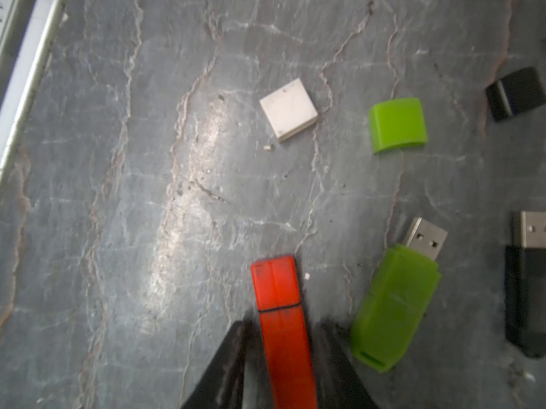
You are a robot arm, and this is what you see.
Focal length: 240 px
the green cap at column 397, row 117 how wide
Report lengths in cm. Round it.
2
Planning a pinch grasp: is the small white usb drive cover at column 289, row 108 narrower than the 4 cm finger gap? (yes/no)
Yes.
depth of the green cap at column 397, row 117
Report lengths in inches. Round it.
4
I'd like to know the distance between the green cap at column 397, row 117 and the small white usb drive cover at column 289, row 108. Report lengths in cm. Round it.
4
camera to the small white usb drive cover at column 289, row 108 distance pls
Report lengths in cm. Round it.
9
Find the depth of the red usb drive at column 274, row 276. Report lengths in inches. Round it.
3
